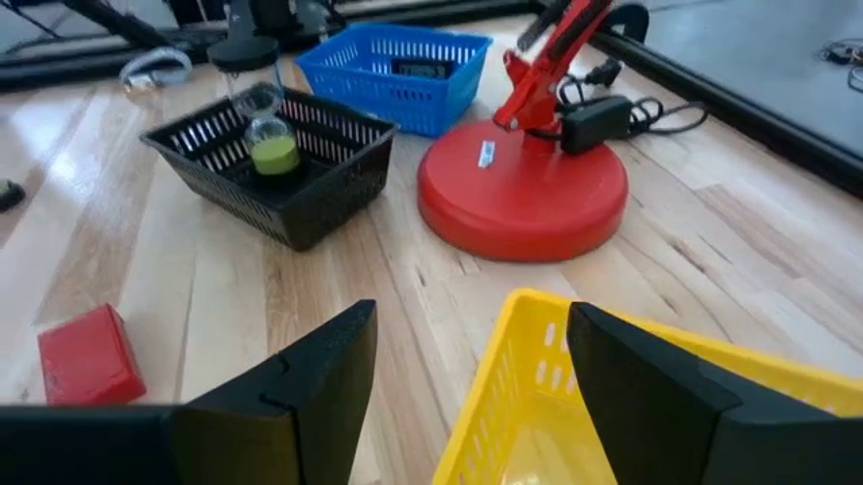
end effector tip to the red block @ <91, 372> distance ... 8.3 inches.
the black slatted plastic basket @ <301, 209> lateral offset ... 3.4 inches to the left.
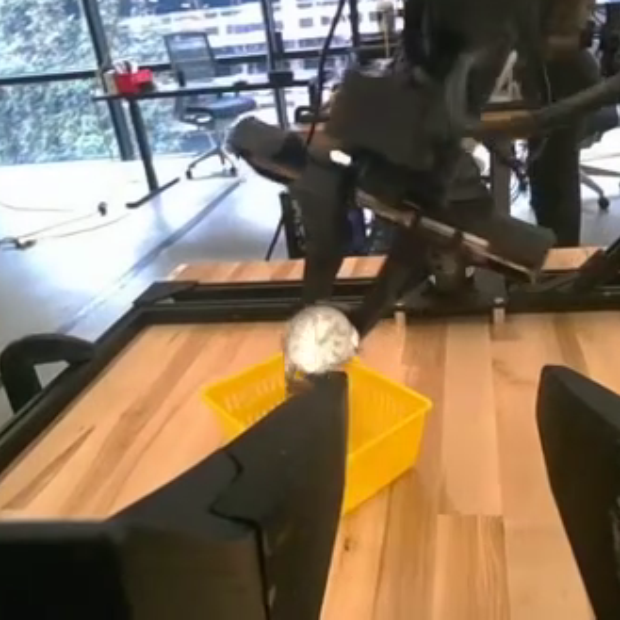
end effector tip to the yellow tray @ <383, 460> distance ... 13.0 inches.
